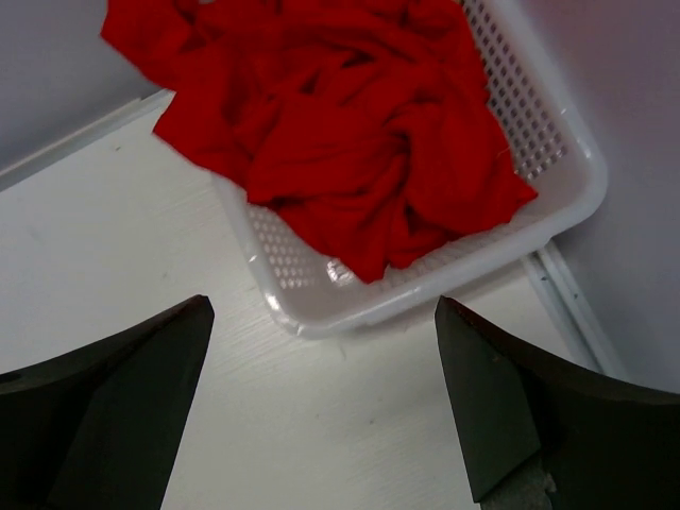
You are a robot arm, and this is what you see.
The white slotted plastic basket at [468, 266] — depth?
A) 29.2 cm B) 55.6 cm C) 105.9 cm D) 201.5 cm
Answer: A) 29.2 cm
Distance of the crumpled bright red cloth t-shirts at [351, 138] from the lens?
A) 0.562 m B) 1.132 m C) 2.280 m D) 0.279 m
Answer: D) 0.279 m
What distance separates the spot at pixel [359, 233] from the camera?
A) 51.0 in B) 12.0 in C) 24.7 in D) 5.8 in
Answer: B) 12.0 in
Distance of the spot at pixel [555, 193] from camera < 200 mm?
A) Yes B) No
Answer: B) No
